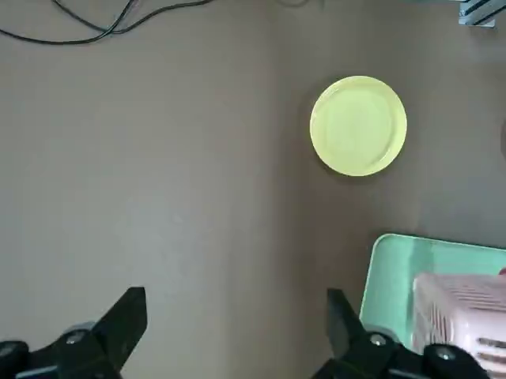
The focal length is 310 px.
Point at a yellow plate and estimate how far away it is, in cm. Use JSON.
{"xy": [359, 121], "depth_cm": 58.7}
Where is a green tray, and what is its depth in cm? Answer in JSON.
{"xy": [399, 257], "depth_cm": 61.3}
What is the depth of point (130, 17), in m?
0.553
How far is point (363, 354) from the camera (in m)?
0.089
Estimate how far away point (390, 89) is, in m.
0.572
